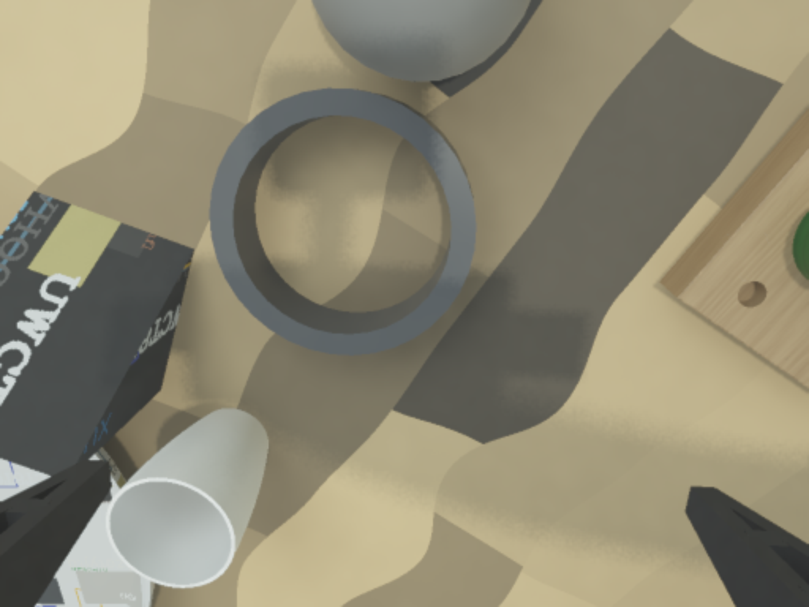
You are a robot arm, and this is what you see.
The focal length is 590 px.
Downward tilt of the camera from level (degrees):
71 deg
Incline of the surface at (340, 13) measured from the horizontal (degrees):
54 deg
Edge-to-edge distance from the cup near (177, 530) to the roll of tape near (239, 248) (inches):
1.9in
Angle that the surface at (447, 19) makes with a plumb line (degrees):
52 deg
